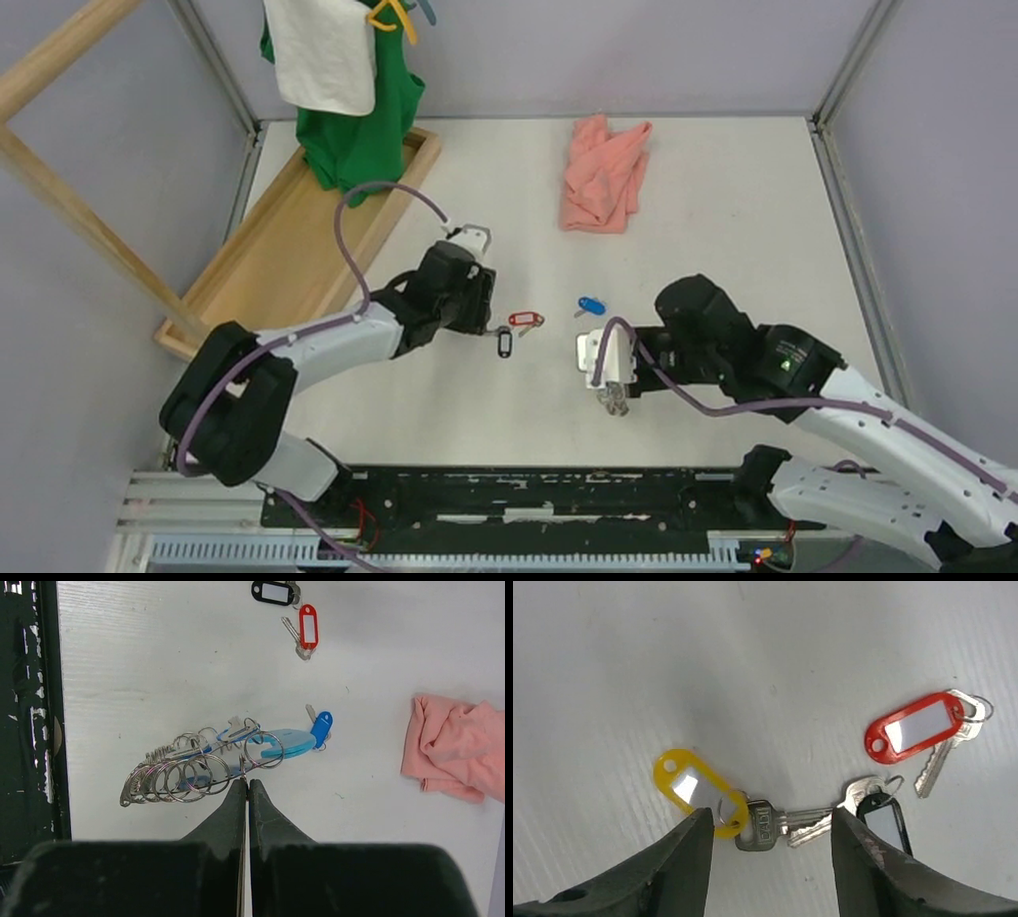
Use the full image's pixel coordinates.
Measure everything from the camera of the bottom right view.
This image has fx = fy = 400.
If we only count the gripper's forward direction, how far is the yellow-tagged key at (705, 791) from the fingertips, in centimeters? 2.5 centimeters
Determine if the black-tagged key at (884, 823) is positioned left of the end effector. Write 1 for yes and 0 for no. 0
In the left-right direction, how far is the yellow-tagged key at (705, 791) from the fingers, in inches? left 1.2 inches
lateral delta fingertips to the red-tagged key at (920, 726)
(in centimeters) right 6.9 centimeters
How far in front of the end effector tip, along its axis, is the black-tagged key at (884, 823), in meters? 0.018 meters
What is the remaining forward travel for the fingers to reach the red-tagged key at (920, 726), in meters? 0.050 meters
